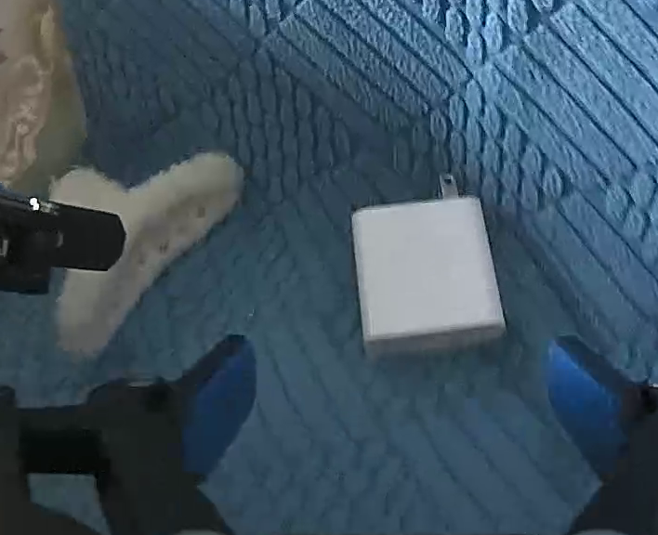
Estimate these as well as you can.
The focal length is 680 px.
<question>Would you say point [141, 494] or the blue quilted chair seat located at [410, 448] is farther from the camera?</question>
<answer>The blue quilted chair seat located at [410, 448].</answer>
<question>Point [130, 64] is how far from the camera? No need to be exact.</question>
<answer>304 millimeters.</answer>
<question>which one is more distant the white charger located at [426, 280] or point [72, 54]</question>
<answer>Point [72, 54].</answer>
<question>What's the distance to point [328, 457] from the camera position? No need to be exact.</question>
<answer>236 millimeters.</answer>
<question>How far back from the lens is point [254, 485]? No need to be exact.</question>
<answer>231 millimeters.</answer>
